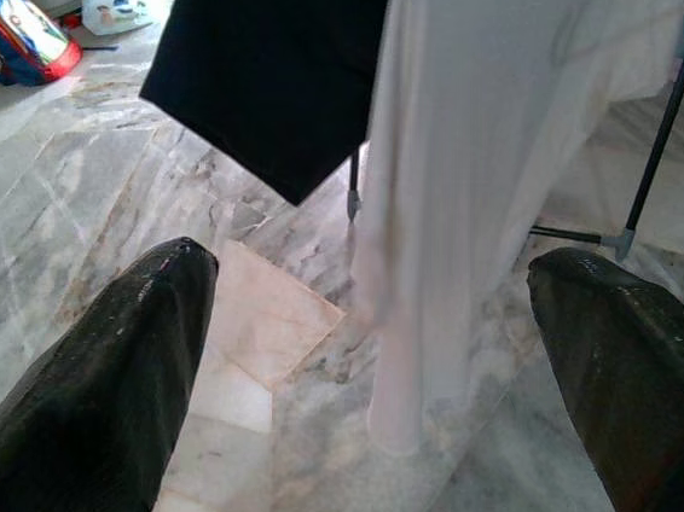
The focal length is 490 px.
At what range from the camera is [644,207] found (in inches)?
41.61

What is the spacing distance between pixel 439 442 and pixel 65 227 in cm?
93.3

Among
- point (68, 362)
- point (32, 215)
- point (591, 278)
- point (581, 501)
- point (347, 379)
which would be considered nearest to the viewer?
point (68, 362)

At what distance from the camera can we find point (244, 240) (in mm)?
1061

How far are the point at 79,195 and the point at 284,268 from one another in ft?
1.93

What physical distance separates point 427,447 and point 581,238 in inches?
21.00

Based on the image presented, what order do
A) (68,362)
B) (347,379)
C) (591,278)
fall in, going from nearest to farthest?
(68,362)
(591,278)
(347,379)

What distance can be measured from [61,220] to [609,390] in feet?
4.18

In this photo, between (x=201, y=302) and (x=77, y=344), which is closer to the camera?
(x=77, y=344)

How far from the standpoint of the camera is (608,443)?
76 millimetres

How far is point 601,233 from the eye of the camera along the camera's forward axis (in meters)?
1.01

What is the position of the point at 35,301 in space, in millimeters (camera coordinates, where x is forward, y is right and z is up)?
(983, -620, -92)

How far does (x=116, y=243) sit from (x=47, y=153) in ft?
1.50

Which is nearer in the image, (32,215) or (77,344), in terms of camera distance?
(77,344)

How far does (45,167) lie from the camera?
1.28 m

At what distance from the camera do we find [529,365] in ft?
2.76

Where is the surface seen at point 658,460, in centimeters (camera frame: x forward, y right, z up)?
(6.6, 4.2, -2.7)

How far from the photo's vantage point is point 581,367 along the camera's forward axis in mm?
83

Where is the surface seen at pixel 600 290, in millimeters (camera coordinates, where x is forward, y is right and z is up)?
(78, 41, -5)

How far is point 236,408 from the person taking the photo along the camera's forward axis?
825 mm

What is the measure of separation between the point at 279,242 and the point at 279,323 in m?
0.20

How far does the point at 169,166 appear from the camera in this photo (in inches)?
49.12

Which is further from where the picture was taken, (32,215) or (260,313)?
(32,215)
